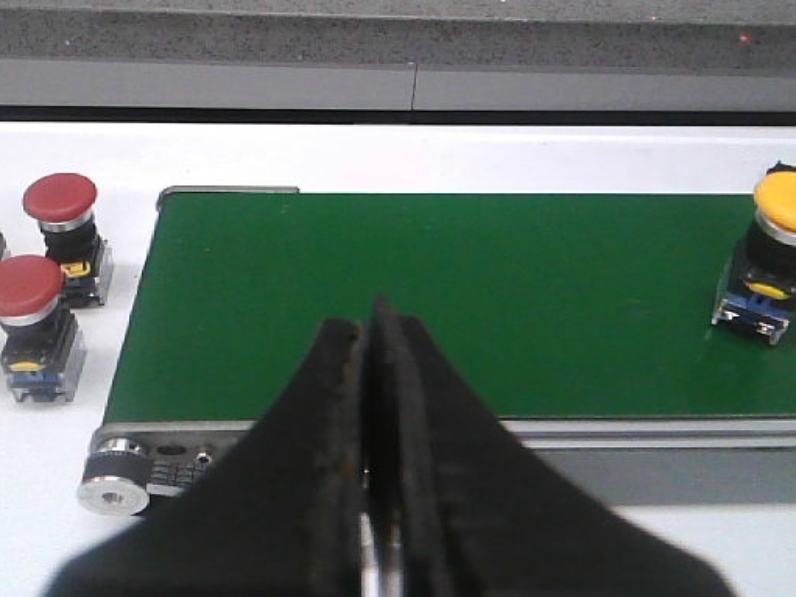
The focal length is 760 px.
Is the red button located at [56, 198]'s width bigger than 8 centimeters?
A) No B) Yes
A) No
